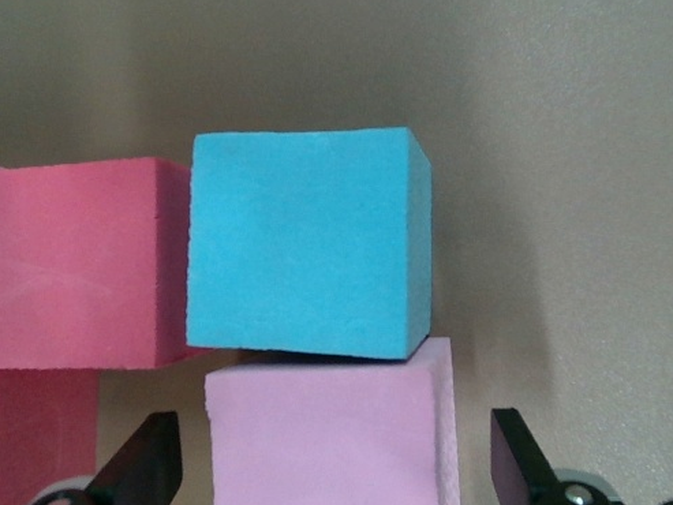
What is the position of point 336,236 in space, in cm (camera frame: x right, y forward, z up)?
(0.0, 13.6, 0.4)

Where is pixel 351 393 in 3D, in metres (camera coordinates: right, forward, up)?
(0.004, 0.133, -0.035)

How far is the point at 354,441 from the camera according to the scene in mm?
132

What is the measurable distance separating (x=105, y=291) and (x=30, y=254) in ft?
0.09

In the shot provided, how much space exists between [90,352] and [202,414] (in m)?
0.07

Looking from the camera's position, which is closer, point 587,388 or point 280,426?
point 280,426

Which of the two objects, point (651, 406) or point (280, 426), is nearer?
point (280, 426)

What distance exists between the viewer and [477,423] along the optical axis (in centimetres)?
18.2

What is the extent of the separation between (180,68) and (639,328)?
0.649 ft

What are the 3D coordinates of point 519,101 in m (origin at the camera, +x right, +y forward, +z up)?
(0.065, 0.181, 0.054)

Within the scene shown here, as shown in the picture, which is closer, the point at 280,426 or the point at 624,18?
the point at 280,426

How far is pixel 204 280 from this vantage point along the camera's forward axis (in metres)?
0.14

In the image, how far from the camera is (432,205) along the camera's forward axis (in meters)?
0.19

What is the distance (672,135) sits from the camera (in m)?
0.17

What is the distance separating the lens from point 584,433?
0.566 ft

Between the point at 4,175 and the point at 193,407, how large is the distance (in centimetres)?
10.6

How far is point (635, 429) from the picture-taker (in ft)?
0.55

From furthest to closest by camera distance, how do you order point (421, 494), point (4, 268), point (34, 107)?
1. point (34, 107)
2. point (4, 268)
3. point (421, 494)

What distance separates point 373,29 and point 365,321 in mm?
120

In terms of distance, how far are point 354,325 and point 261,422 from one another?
0.04m

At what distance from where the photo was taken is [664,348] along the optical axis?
16.7cm

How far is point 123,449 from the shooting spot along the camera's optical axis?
13.2 cm

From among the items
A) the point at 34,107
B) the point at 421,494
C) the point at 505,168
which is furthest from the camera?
the point at 34,107
